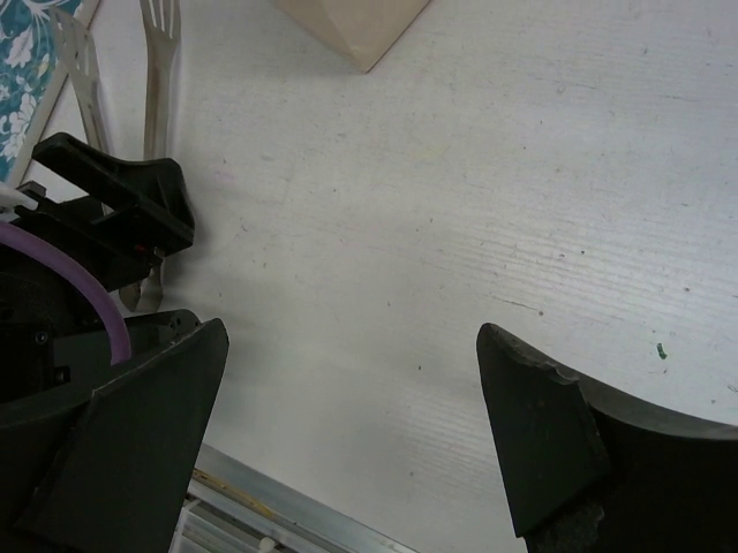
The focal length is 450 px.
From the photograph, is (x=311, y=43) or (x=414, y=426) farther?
(x=311, y=43)

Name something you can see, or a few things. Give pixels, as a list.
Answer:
- purple cable (58, 259)

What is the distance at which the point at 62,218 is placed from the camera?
0.812 ft

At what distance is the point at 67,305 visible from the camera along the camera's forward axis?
219 millimetres

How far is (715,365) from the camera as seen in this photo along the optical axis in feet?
0.736

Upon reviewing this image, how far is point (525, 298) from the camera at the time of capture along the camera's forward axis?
0.258 m

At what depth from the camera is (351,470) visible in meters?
0.282

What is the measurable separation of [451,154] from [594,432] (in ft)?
0.766

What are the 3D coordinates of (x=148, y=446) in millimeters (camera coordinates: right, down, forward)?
(-49, 36, 99)

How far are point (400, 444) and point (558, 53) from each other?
253 mm

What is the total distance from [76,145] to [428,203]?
0.659 feet

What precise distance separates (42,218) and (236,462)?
0.640 ft

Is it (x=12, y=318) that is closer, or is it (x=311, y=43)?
(x=12, y=318)

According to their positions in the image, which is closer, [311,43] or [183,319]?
[183,319]

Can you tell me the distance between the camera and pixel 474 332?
266 millimetres

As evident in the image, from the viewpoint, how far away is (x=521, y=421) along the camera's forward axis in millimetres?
109

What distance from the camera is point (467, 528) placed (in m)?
0.256

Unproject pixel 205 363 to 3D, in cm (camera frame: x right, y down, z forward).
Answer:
(-4.8, 2.4, 13.3)
